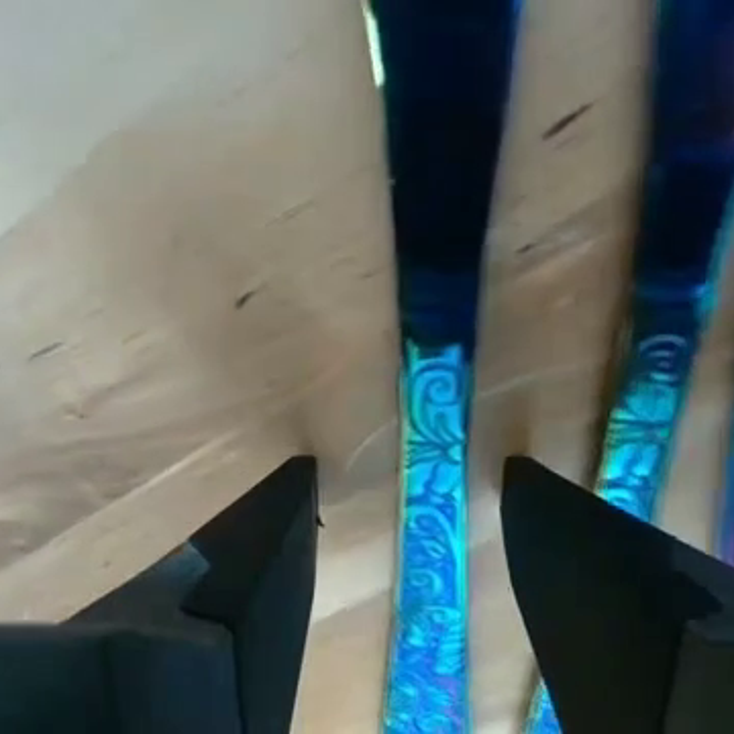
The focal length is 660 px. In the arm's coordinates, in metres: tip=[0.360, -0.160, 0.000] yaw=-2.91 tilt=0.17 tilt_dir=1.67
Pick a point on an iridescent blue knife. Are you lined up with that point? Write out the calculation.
Iridescent blue knife: at (443, 37)
Where the gripper would land: (413, 488)
Gap right in the picture ≈ 0.001 m
Gap up in the picture ≈ 0.068 m
Picture right, in the arm's axes = (cos(yaw), sin(yaw)) = (cos(-2.91), sin(-2.91)) = (-0.973, -0.230)
Picture up, in the arm's axes = (-sin(yaw), cos(yaw)) = (0.230, -0.973)
Move = gap right × picture right + gap up × picture up = 0.001 × (-0.973, -0.230) + 0.068 × (0.230, -0.973) = (0.015, -0.066) m
Goal = tip + move = (0.360, -0.160) + (0.015, -0.066) = (0.375, -0.226) m
Distance to move = √(0.015² + (-0.066)²) = 0.068 m
Lined up (within 0.02 m)? 0.068 ≥ 0.02, so no
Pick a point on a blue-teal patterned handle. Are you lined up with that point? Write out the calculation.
Blue-teal patterned handle: at (431, 620)
Where the gripper would land: (413, 488)
Gap right in the picture ≈ 0.004 m
Gap up in the picture ≈ -0.031 m
Picture right, in the arm's axes = (cos(yaw), sin(yaw)) = (cos(-2.91), sin(-2.91)) = (-0.973, -0.230)
Picture up, in the arm's axes = (-sin(yaw), cos(yaw)) = (0.230, -0.973)
Move = gap right × picture right + gap up × picture up = 0.004 × (-0.973, -0.230) + (-0.031) × (0.230, -0.973) = (-0.011, 0.029) m
Goal = tip + move = (0.360, -0.160) + (-0.011, 0.029) = (0.349, -0.131) m
Distance to move = √((-0.011)² + 0.029²) = 0.031 m
Lined up (within 0.02 m)? 0.031 ≥ 0.02, so no
